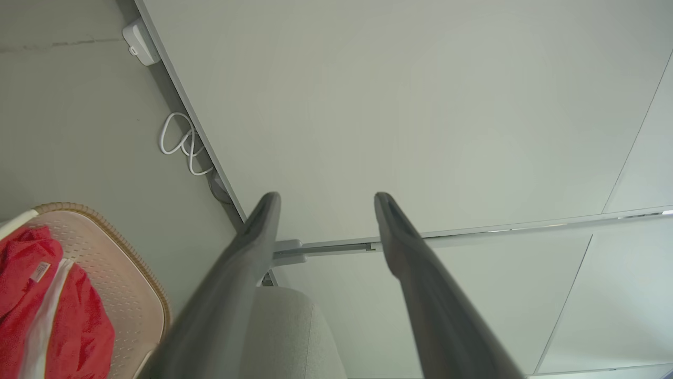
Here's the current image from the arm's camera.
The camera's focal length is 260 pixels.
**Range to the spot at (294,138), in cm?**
72.5cm

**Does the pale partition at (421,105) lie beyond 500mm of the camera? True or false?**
true

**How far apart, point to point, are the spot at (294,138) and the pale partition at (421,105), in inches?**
13.8in

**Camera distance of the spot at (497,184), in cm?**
76.9cm

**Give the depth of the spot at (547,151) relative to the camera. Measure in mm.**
703mm

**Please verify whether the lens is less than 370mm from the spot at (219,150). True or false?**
false

